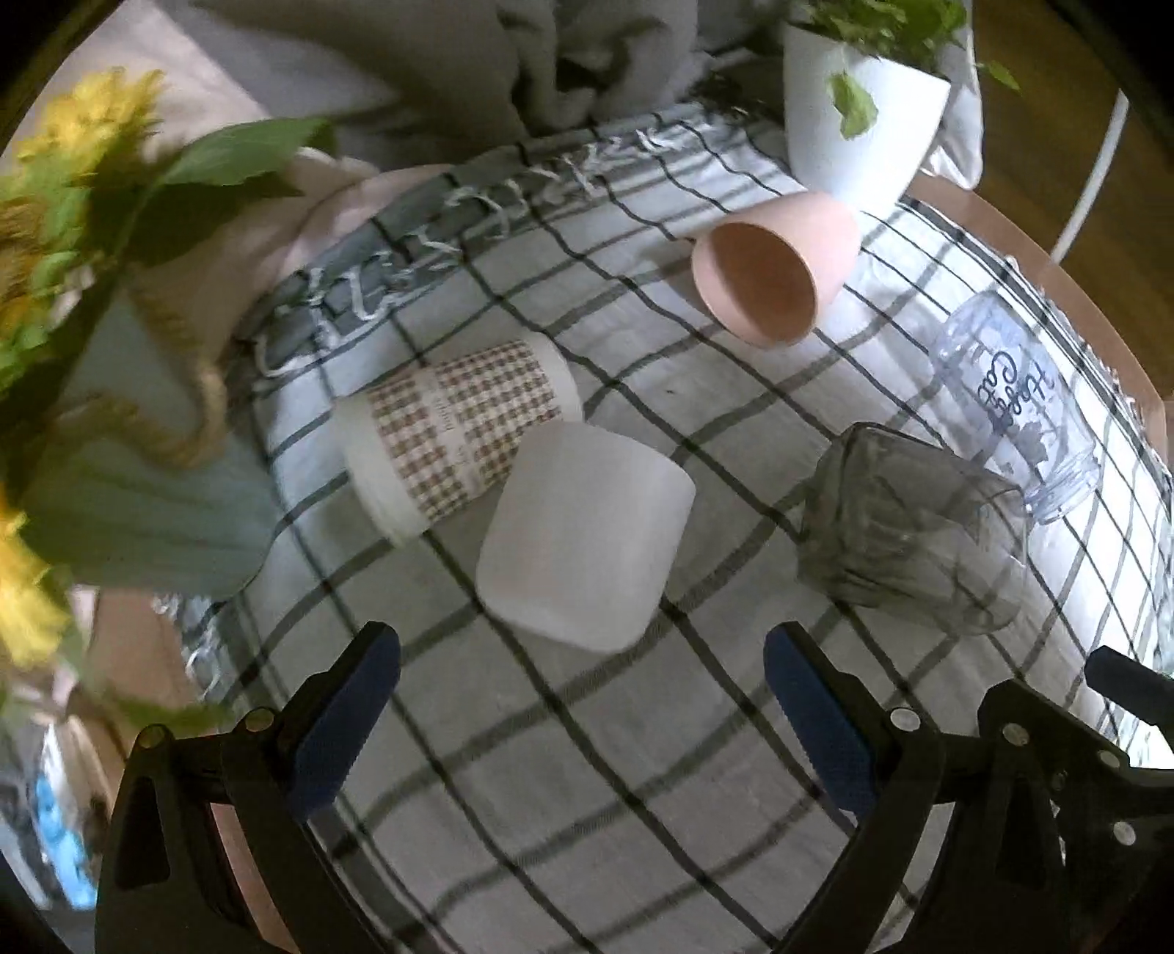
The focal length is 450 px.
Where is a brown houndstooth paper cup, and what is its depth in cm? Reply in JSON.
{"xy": [430, 439], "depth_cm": 15.9}
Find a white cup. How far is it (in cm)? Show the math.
Location: (580, 544)
Opposite edges: (548, 637), (619, 435)
Span in pixels = sqrt((619 - 548)^2 + (637 - 435)^2) = 214 px
Actual span ≈ 6.6 cm
Depth = focal length * actual span / span in pixels = 450 * 6.6 / 214 = 13.9 cm
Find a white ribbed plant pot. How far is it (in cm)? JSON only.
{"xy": [866, 170], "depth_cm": 23.5}
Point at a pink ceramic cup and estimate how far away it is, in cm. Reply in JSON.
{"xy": [772, 263], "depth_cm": 19.5}
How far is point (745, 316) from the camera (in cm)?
22.4
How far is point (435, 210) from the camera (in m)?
0.257
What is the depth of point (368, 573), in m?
0.203
